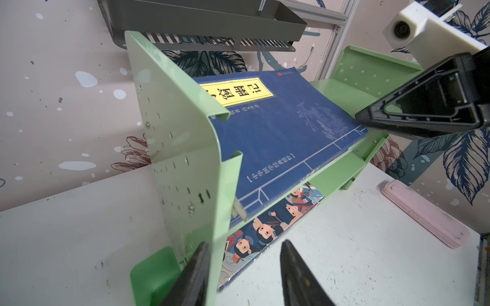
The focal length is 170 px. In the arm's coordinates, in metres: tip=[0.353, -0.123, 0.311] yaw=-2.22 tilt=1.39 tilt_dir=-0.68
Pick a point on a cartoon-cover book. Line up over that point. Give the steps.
Cartoon-cover book: pixel (252, 238)
Where the gripper would land: below the picture
Offset right in the picture: about 0.034 m
Offset up in the picture: about 0.082 m
Picture right, in the arm's axes = (cos(yaw), sin(yaw)) = (cos(-2.22), sin(-2.22)) = (-0.605, -0.797)
Picture up, in the arm's axes = (-sin(yaw), cos(yaw)) = (0.797, -0.605)
Move = offset right * picture right + offset up * picture up = 0.034 * (-0.605, -0.797) + 0.082 * (0.797, -0.605) = (0.045, -0.077) m
New position = tip + move = (0.353, -0.123) + (0.045, -0.077) = (0.398, -0.200) m
Length of the move = sqrt(0.045^2 + (-0.077)^2) = 0.089 m
Lined up before the move (within 0.02 m)? 0.089 >= 0.02, so no
